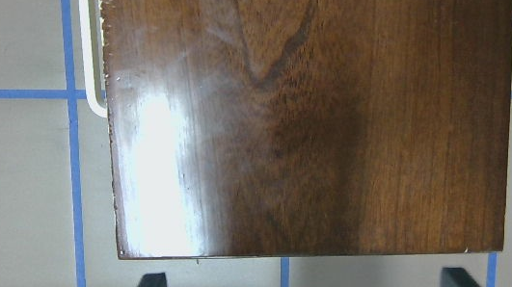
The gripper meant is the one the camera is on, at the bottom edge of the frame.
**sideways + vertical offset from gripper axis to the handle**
Before approaching the handle, the arm must first move 5.7 inches to the left and 4.3 inches up.

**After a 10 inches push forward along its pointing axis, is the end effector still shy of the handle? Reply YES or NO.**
NO

